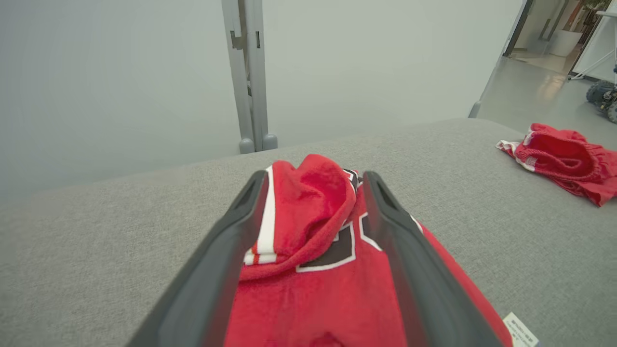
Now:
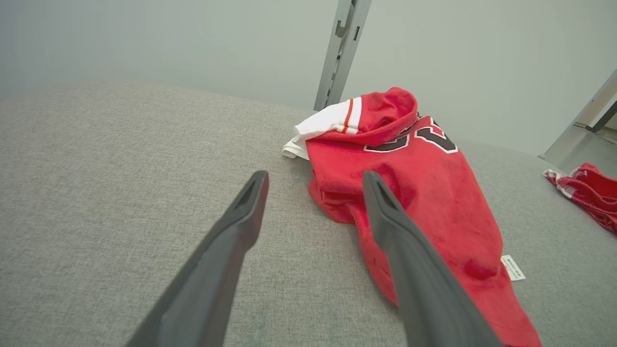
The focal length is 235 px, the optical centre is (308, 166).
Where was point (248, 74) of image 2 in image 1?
[145, 123]
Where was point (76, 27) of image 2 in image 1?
out of view
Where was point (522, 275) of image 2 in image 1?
[534, 338]
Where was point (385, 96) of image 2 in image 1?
[302, 178]
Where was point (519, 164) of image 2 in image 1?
[471, 143]
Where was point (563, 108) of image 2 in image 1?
[484, 54]
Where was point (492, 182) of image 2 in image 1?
[457, 190]
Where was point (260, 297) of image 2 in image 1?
out of view
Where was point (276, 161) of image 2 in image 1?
hidden
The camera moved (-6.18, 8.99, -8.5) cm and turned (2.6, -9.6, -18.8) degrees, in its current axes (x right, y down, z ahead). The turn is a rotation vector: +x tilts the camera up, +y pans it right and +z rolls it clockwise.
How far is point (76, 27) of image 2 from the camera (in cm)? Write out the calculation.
Match in image 1: out of view, so can't triangulate
Depth ≈ 55.2 cm
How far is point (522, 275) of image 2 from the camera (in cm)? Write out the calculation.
Match in image 1: (534, 338)
Lens distortion: too large to triangulate
Depth ≈ 21.9 cm
